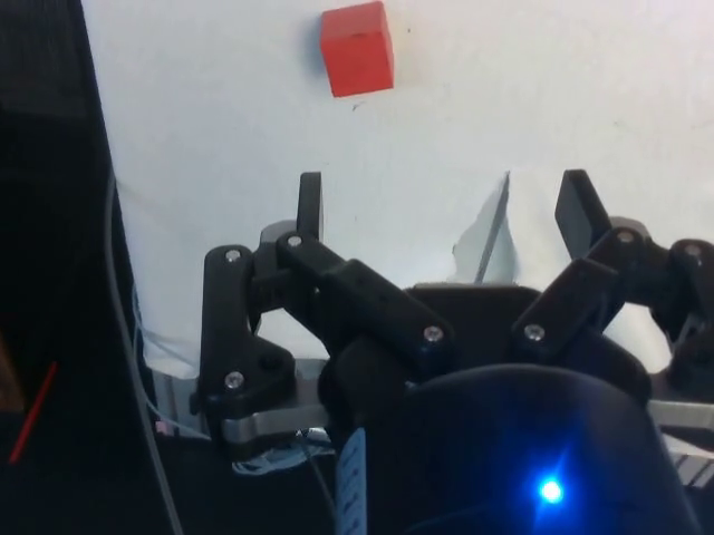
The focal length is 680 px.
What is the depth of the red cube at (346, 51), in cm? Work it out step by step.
Physical span ≈ 5.2 cm
Endpoints: (322, 57), (390, 43)
Span in the image = √((390 - 322)² + (57 - 43)²) = 69 px
Depth = focal length · physical span / span in the image = 680 · 5.2 / 69 = 51.2 cm
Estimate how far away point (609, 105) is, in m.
0.588
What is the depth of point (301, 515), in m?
0.959
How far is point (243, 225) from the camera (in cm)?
70.5
